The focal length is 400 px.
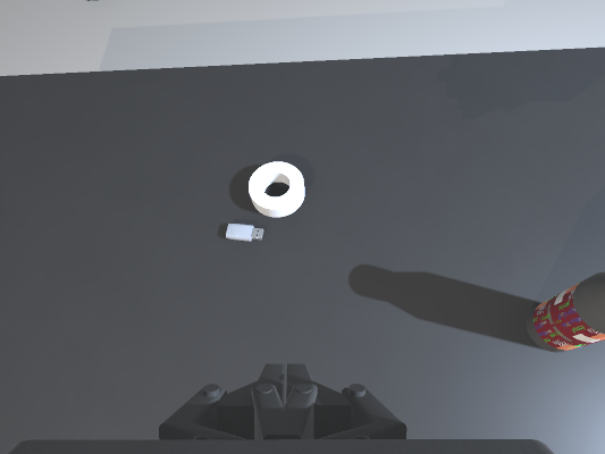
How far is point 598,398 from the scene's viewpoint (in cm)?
35.2

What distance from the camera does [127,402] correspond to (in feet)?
1.22

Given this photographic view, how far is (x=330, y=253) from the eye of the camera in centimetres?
42.7

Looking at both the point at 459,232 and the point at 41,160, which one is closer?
the point at 459,232

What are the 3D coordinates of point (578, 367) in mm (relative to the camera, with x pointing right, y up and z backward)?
(251, -128, -365)

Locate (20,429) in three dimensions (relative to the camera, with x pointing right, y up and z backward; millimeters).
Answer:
(-266, -191, -365)

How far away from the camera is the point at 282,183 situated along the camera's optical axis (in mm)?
470

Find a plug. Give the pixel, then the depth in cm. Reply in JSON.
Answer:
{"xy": [243, 232], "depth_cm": 43.4}

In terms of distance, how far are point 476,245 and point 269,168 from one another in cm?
24.0

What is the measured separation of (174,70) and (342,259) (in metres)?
0.37

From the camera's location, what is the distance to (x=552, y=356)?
14.55 inches

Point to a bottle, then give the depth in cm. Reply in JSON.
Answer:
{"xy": [596, 309], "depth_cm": 28.9}

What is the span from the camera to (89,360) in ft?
1.28

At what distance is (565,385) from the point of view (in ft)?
1.18

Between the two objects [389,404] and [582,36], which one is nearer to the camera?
[389,404]

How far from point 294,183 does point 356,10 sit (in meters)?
1.44

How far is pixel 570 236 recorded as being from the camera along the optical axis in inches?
16.56

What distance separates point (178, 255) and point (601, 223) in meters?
0.45
